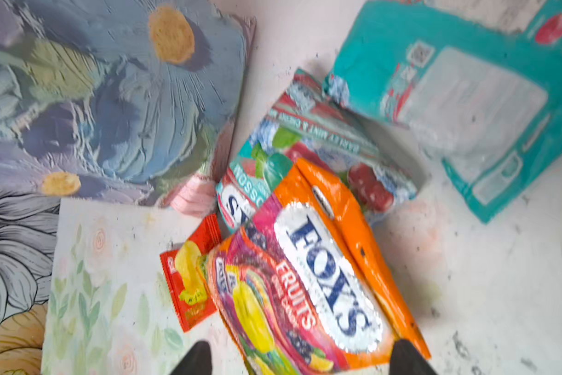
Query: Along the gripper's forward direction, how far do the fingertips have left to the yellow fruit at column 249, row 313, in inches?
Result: Approx. 4.1 in.
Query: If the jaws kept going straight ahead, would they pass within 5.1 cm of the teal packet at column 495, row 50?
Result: No.
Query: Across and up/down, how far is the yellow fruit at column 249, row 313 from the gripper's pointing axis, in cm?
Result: Left: 4.0 cm / down: 10.1 cm.
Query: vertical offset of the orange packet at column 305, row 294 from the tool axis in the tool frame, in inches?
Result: Down: 2.8 in.
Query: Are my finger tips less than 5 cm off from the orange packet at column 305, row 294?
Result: No.
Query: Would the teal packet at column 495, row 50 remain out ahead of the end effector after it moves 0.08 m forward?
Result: Yes.
